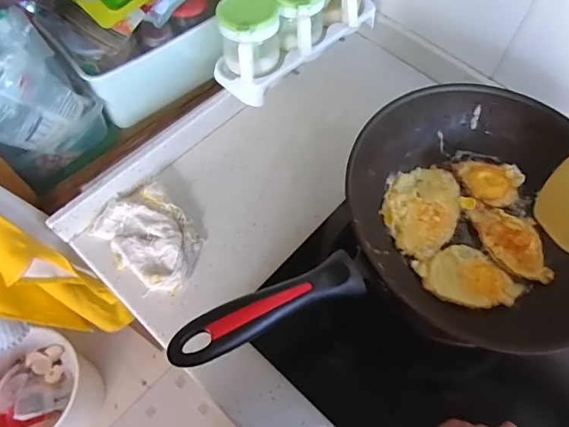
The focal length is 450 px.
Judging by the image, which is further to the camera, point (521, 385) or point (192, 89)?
point (521, 385)

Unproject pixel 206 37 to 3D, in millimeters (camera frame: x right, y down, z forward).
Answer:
(-113, -257, 650)

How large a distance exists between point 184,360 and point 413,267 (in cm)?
26.7

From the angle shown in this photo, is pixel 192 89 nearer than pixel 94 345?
Yes

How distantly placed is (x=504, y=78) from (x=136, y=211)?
1.865 ft

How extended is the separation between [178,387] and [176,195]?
2.512 feet

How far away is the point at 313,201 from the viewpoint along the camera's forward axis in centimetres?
62.9

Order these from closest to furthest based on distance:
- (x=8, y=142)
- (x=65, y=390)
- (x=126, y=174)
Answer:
(x=8, y=142)
(x=126, y=174)
(x=65, y=390)

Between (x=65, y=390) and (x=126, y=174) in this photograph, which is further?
(x=65, y=390)

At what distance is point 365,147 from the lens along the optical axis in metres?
0.507

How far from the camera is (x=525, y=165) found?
541mm

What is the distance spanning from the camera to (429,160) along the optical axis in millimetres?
564

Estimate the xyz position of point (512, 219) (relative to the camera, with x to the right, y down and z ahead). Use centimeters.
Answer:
(27.2, 0.7, 51.7)

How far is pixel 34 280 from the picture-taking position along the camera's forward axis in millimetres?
660

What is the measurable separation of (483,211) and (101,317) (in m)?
0.716

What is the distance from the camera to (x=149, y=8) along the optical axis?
0.549 metres

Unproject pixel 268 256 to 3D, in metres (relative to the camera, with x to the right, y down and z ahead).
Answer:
(-0.020, 0.056, 0.601)

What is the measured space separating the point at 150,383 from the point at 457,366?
945 mm

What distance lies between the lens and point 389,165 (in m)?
0.543

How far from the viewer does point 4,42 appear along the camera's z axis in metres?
0.464

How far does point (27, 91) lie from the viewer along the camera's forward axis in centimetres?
51.9

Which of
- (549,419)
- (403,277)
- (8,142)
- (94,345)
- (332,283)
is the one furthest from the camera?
(94,345)

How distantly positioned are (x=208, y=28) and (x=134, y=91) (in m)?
0.139
